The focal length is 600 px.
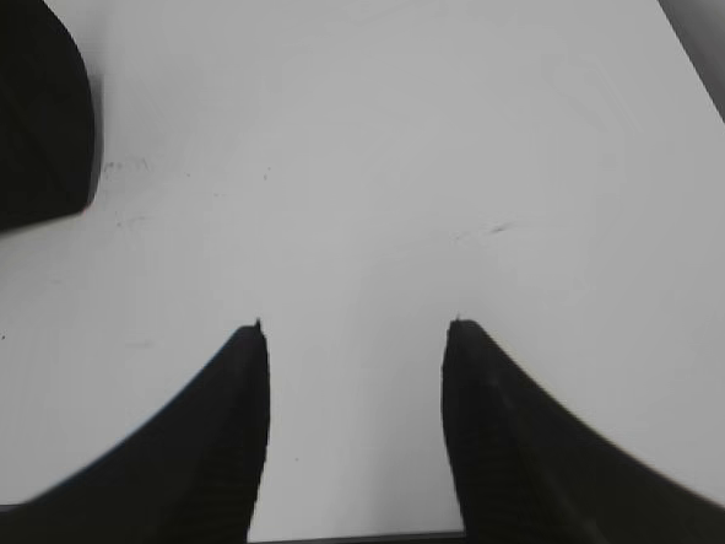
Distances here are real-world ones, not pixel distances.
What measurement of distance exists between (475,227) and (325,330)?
0.118m

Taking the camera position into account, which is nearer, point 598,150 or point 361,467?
point 361,467

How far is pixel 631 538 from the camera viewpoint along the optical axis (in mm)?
58

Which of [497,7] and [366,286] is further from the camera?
[497,7]

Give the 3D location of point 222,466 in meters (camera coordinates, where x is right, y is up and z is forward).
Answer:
(-0.019, -0.027, 0.085)

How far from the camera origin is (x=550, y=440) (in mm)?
80

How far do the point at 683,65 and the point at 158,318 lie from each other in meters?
0.421

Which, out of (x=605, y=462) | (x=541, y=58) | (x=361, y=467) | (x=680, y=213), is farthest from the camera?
(x=541, y=58)

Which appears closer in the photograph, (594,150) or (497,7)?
(594,150)

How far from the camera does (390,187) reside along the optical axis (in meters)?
0.414

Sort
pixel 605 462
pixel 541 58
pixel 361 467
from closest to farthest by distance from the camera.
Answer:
pixel 605 462, pixel 361 467, pixel 541 58

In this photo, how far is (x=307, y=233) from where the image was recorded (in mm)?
399

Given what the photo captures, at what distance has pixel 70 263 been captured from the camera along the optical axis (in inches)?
15.79

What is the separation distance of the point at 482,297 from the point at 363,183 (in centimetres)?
11.9

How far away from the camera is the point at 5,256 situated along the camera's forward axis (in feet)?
1.340

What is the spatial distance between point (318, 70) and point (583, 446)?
45.0 centimetres

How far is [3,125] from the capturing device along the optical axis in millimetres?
356

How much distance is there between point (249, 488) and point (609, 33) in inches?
19.23

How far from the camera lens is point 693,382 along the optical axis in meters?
0.324

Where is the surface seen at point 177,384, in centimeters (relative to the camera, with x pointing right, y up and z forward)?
(-10.7, -6.5, 35.1)

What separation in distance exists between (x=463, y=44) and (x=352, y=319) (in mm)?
262

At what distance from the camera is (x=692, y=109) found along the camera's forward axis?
16.86 inches

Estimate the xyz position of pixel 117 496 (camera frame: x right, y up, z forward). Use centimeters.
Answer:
(-2.7, -2.4, 6.7)
